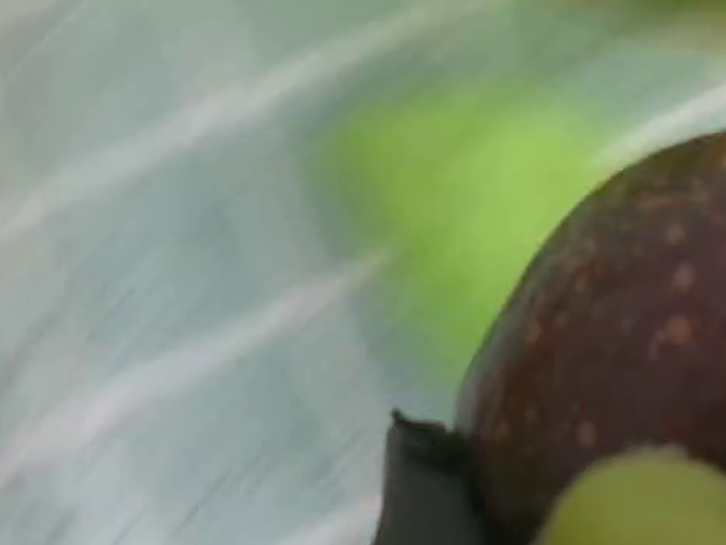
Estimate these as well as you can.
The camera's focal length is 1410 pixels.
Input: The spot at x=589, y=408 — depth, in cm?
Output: 9.9 centimeters
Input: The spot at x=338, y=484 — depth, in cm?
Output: 26.3 centimeters
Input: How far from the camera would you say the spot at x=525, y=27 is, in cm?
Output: 26.8 centimeters
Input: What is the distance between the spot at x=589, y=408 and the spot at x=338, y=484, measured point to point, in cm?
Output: 16.8 centimeters
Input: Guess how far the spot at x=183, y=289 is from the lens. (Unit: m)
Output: 0.264 meters
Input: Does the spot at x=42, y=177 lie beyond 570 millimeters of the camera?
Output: nope
